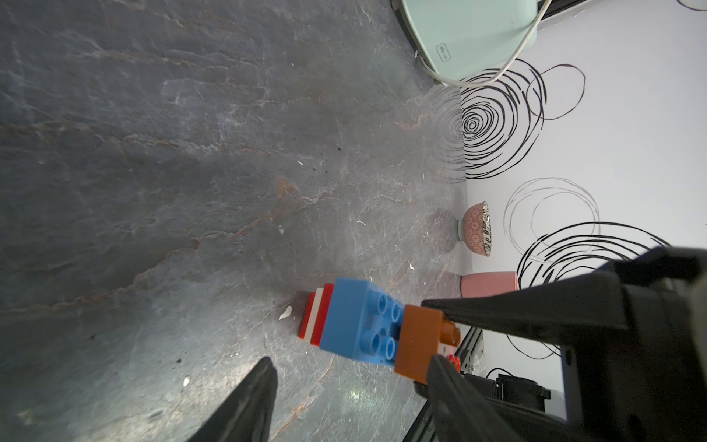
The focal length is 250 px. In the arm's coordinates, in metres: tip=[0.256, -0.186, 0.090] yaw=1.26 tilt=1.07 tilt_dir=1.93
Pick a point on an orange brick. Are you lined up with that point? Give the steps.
Orange brick: at (419, 341)
Spot straight below the gripper: (233, 327)
Gap right in the picture ≈ 0.041 m
Gap up in the picture ≈ 0.000 m
Picture right, in the arm's axes = (cos(yaw), sin(yaw)) = (cos(1.26), sin(1.26)) = (0.306, 0.952)
Picture up, in the arm's axes = (-sin(yaw), cos(yaw)) = (-0.952, 0.306)
Move = gap right × picture right + gap up × picture up = 0.041 × (0.306, 0.952) + 0.000 × (-0.952, 0.306) = (0.013, 0.039) m
Target = tip + move = (0.256, -0.186) + (0.013, 0.039) = (0.269, -0.147) m
Distance to move = √(0.013² + 0.039²) = 0.041 m
Lined up (within 0.02 m)? 0.041 ≥ 0.02, so no
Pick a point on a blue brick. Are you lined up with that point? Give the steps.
Blue brick: at (360, 325)
Spot straight below the gripper: (233, 327)
Gap right in the picture ≈ 0.014 m
Gap up in the picture ≈ 0.010 m
Picture right, in the arm's axes = (cos(yaw), sin(yaw)) = (cos(1.26), sin(1.26)) = (0.306, 0.952)
Picture up, in the arm's axes = (-sin(yaw), cos(yaw)) = (-0.952, 0.306)
Move = gap right × picture right + gap up × picture up = 0.014 × (0.306, 0.952) + 0.010 × (-0.952, 0.306) = (-0.005, 0.016) m
Target = tip + move = (0.256, -0.186) + (-0.005, 0.016) = (0.251, -0.170) m
Distance to move = √((-0.005)² + 0.016²) = 0.017 m
Lined up (within 0.02 m)? 0.017 < 0.02, so yes
